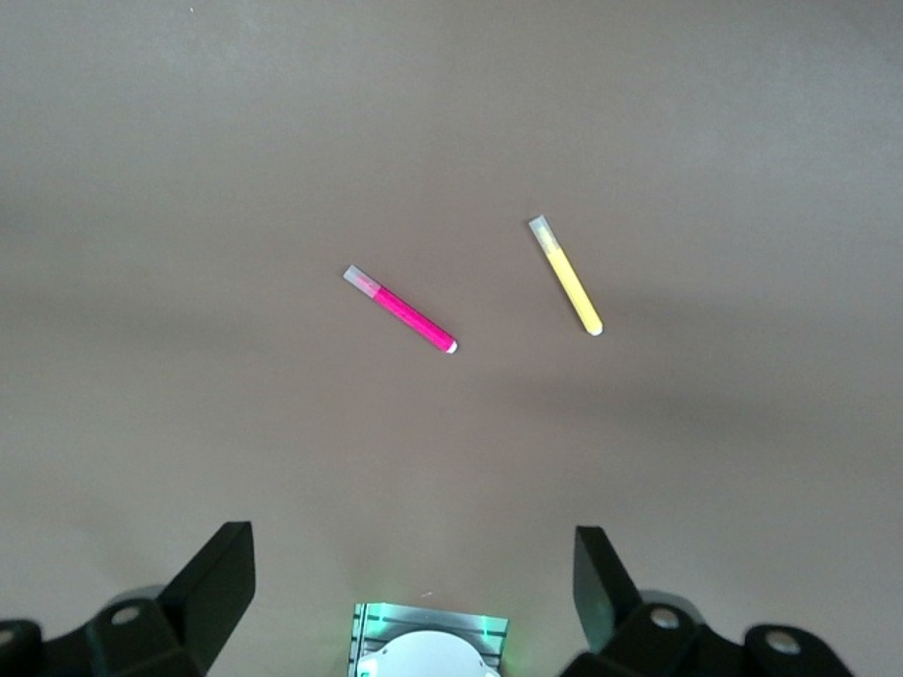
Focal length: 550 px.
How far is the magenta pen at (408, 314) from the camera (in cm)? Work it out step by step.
Physical size ≈ 13.2 cm
Edge pixels: (347, 269), (455, 349)
Size in pixels = √((455 − 347)² + (349 − 269)²) = 134 px
Distance = focal length × physical size / size in pixels = 550 × 13.2 / 134 = 54.2 cm
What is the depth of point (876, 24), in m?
0.461
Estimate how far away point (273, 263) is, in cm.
53.6
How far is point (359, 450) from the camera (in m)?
0.606
